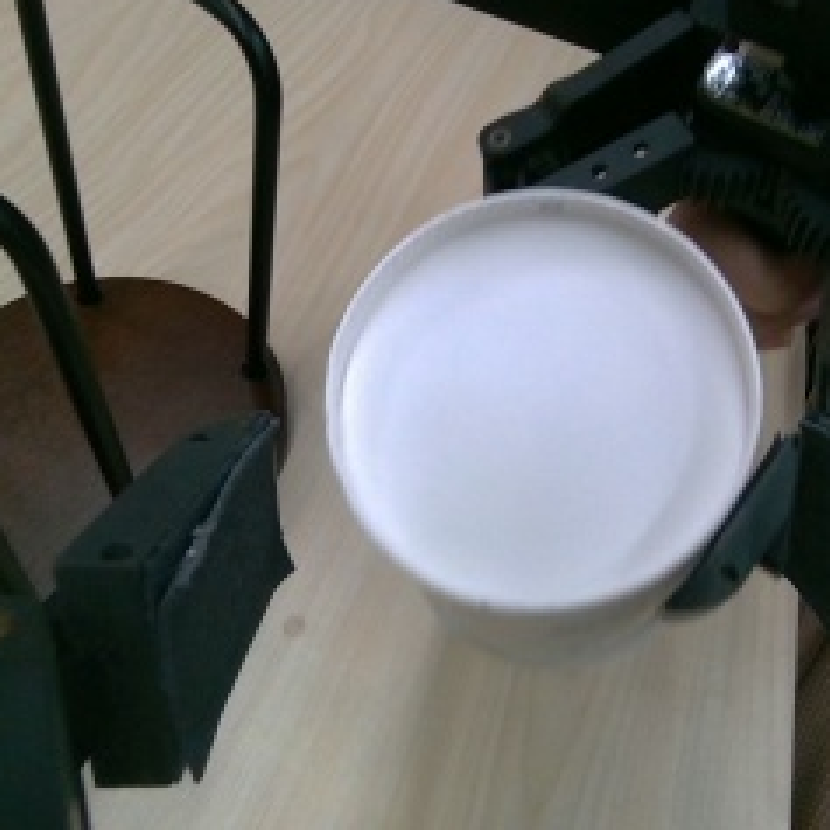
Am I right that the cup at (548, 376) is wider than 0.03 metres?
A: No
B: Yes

B

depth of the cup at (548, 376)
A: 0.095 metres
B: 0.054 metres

A

